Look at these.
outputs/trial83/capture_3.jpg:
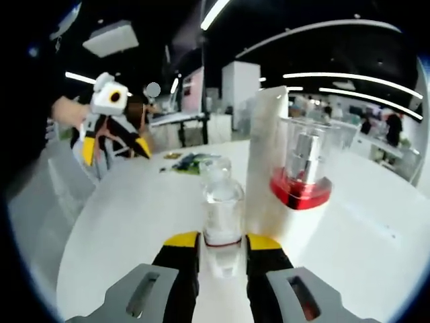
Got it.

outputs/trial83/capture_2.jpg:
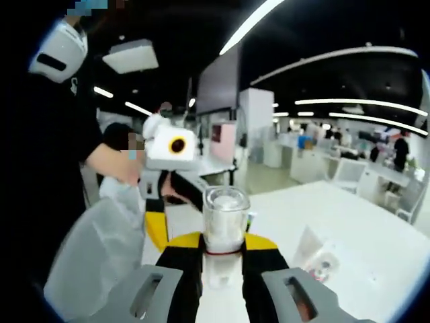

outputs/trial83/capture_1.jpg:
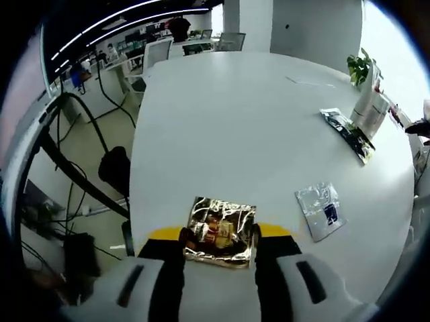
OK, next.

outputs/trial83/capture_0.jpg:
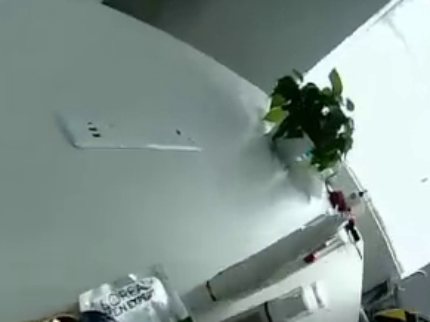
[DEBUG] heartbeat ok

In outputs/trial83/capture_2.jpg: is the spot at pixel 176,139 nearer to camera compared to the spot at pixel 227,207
Nope.
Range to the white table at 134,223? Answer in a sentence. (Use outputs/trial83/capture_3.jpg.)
The depth is 0.7 ft.
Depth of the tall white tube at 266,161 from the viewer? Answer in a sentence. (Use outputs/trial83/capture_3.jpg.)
That's 0.4 ft.
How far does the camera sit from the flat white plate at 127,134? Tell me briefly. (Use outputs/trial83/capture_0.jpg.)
Approximately 1.4 ft.
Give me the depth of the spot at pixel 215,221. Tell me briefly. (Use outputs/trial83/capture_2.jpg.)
0.3 ft, roughly.
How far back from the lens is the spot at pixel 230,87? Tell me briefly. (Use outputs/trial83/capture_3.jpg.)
About 13.4 ft from the camera.
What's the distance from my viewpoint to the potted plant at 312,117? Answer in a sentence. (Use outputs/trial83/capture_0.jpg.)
That's 3.3 ft.
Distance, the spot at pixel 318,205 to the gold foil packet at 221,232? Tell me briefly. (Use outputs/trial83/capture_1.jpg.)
Estimated: 0.4 ft.
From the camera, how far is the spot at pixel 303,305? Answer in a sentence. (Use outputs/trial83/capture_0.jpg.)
The camera is 0.8 ft from the spot at pixel 303,305.
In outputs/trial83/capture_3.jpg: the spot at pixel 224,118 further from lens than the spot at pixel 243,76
Nope.
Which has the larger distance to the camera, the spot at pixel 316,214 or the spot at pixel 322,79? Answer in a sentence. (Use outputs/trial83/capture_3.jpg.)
The spot at pixel 322,79 is farther.
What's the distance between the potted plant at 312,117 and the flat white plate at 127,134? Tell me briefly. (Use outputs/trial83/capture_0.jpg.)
Estimated: 2.5 ft.
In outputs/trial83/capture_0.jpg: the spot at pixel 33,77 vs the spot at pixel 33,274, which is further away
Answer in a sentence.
That's the spot at pixel 33,77.
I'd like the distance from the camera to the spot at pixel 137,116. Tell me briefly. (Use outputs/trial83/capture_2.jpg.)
Estimated at 13.8 ft.
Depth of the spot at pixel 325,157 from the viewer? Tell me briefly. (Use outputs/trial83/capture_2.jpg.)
6.8 ft or so.
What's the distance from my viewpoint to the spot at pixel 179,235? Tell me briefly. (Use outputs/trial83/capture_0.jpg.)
Around 1.2 ft.
